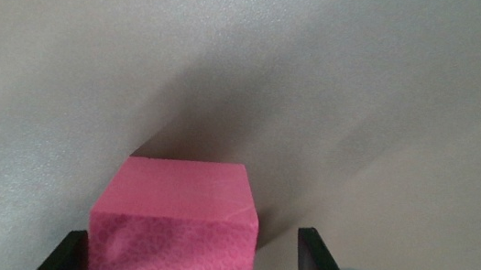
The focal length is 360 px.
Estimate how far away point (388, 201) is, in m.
0.188
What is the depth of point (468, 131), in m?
0.182
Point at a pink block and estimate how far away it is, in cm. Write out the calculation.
Location: (174, 224)
Edges: (90, 239), (255, 242)
Span in pixels = sqrt((255 - 90)^2 + (242 - 239)^2) = 165 px
Physical span: about 5.8 cm
Depth = focal length * physical span / span in pixels = 360 * 5.8 / 165 = 12.7 cm
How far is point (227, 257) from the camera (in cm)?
12.7
